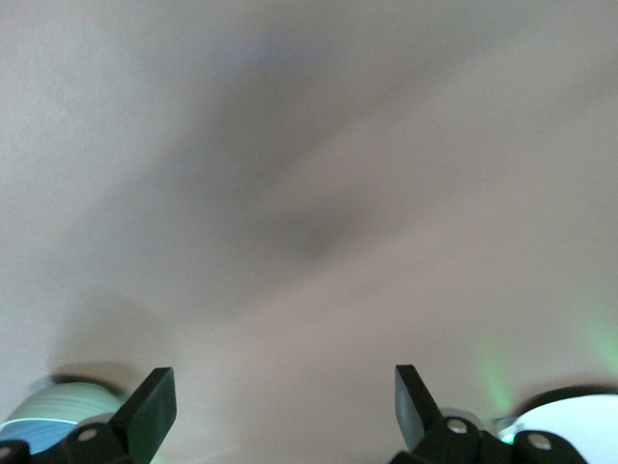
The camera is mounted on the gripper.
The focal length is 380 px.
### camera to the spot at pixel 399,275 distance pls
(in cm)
About 30.5cm from the camera.

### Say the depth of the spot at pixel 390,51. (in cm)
18.9cm.

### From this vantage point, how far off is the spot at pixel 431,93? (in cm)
Around 20.2cm.

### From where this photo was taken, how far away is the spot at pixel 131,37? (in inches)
It's roughly 7.4in from the lens.

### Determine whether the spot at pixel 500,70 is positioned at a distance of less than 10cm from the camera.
no

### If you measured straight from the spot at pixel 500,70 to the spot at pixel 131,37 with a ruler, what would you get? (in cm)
19.0cm or so.

